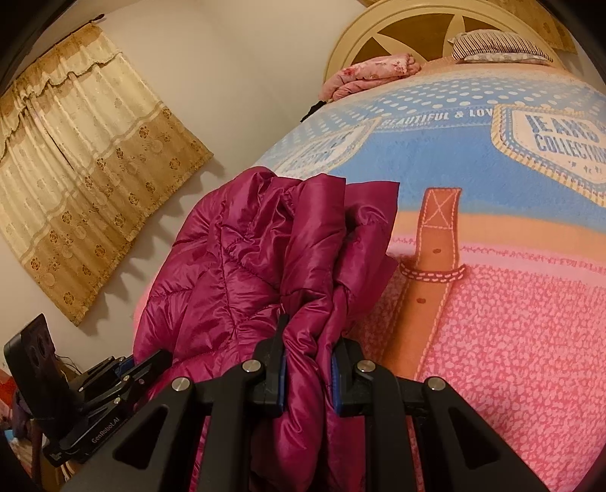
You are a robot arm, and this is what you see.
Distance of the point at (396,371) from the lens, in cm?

14.5 cm

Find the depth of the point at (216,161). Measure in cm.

152.8 cm

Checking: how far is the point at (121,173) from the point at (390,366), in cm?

159.8 cm

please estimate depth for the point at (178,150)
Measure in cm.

127.8 cm

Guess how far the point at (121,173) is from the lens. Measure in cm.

102.0 cm

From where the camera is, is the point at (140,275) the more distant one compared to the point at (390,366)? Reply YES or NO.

YES

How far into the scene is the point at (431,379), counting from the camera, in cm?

6.5 cm

